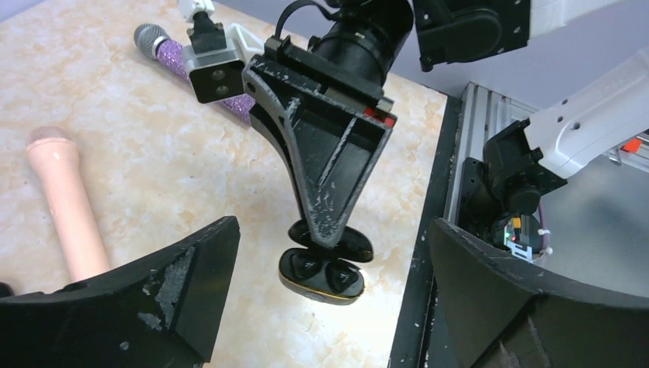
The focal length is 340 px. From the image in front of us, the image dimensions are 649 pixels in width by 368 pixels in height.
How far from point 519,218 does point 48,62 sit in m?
0.740

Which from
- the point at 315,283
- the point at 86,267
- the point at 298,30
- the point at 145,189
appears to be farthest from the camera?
the point at 298,30

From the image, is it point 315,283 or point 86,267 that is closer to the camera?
point 315,283

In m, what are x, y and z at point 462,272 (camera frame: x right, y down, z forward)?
(0.043, 0.028, 0.104)

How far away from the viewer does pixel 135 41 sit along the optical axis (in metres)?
0.515

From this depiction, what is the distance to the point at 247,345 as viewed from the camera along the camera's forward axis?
0.341 meters

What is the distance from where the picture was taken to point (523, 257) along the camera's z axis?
460 mm

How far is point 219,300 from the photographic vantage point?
0.411 ft

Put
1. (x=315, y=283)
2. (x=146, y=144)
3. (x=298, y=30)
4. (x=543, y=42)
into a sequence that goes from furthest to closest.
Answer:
(x=298, y=30) > (x=543, y=42) > (x=146, y=144) > (x=315, y=283)

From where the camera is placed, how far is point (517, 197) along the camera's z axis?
0.372 meters

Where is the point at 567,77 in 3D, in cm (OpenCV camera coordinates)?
(44.7, -19.6, 59.9)

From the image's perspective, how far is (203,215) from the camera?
0.410 metres

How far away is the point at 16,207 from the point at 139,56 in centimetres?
28.8

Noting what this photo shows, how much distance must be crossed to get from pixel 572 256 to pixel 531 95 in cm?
33.3

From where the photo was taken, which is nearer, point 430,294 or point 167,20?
point 430,294

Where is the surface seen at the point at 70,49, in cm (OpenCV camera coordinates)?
(-39.3, -20.8, 52.0)

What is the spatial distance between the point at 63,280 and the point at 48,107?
255 mm

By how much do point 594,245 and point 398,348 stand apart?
366 mm

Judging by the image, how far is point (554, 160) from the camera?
34.3cm

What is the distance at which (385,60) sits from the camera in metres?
0.245

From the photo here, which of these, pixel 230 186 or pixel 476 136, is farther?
pixel 476 136

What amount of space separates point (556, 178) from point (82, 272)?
0.498 m

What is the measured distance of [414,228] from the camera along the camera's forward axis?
18.02 inches
